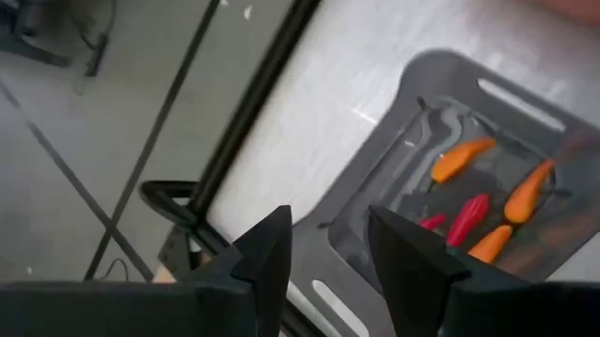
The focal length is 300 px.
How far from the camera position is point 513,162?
0.241m

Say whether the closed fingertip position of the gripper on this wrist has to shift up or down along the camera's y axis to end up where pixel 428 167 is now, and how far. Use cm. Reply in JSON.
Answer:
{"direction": "up", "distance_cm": 2.3}

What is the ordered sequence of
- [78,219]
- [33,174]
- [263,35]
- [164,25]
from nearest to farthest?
[263,35]
[164,25]
[78,219]
[33,174]

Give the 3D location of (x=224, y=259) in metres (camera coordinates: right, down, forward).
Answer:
(-0.017, 0.019, 0.067)

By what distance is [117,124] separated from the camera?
1.863 meters

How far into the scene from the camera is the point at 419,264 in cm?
6.9

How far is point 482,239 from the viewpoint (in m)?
0.247

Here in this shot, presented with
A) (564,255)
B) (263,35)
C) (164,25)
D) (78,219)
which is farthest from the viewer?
(78,219)

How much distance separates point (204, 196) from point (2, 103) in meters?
3.359

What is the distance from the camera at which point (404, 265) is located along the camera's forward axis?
0.077 metres

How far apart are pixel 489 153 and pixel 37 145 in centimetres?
299.5

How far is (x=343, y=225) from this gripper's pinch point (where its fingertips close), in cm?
19.7

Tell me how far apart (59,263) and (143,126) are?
1.251 meters

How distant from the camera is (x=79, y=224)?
2.014 metres

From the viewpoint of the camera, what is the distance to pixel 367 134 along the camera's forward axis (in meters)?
0.295

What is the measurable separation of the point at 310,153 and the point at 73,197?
2353 millimetres

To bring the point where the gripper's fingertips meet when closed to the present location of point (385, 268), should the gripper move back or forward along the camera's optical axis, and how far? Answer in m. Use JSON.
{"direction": "back", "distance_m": 0.020}

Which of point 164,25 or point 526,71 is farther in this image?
point 164,25

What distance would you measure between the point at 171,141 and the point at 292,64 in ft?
4.855

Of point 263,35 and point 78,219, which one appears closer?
point 263,35

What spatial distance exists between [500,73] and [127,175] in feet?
6.448

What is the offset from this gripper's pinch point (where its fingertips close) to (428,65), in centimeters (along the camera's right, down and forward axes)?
(7.6, -9.1, 9.7)

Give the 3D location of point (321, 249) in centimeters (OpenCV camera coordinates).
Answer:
(1.9, 8.0, 30.9)

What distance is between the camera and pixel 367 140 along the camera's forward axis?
0.946 feet

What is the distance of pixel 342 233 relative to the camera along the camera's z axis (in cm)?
30.1

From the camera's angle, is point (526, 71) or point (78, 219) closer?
point (526, 71)

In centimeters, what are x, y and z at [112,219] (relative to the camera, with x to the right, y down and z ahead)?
(-115.9, 29.5, 184.2)
